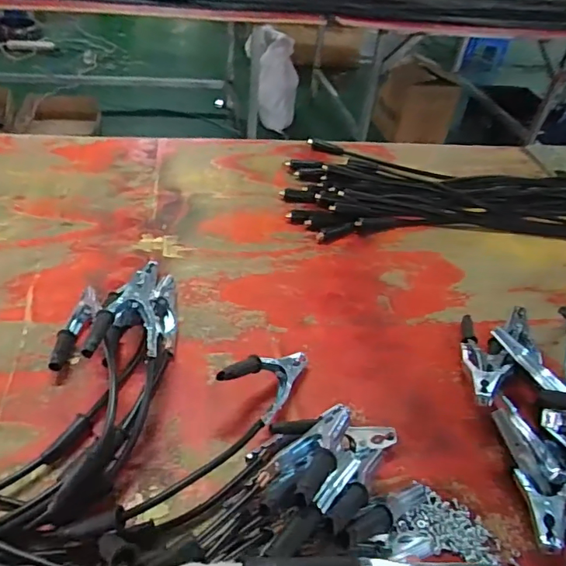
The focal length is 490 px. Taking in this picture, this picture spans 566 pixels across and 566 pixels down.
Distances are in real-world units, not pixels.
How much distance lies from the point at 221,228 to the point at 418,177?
17.17 inches

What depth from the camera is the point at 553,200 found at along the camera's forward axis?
1.05m

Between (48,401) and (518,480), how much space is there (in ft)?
1.80

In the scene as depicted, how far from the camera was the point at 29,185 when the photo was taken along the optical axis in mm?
952

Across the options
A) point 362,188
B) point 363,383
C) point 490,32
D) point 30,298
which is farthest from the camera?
point 490,32

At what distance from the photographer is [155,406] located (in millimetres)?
602

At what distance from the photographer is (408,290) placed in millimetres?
807

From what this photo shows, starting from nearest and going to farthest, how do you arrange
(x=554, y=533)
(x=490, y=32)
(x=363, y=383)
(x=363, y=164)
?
1. (x=554, y=533)
2. (x=363, y=383)
3. (x=363, y=164)
4. (x=490, y=32)

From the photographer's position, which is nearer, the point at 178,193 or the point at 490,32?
the point at 178,193

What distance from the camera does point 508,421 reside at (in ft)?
1.83

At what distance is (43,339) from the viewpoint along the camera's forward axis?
0.67 meters

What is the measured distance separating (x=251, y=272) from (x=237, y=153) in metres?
0.46

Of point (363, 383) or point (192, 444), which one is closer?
point (192, 444)

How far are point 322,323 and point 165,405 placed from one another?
0.25 m

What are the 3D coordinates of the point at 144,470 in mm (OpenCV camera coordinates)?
(-155, 209, 534)

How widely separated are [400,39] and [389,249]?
194.7cm

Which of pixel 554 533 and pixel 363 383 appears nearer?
pixel 554 533

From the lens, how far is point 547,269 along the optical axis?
2.948ft

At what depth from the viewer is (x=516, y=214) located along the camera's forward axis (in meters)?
1.01

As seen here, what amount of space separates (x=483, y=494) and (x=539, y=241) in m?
0.59

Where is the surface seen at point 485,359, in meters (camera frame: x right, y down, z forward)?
(0.270, 0.103, 0.648)

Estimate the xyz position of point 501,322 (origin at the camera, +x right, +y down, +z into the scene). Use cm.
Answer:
(34.0, 6.2, 76.2)

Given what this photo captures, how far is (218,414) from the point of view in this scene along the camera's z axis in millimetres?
601
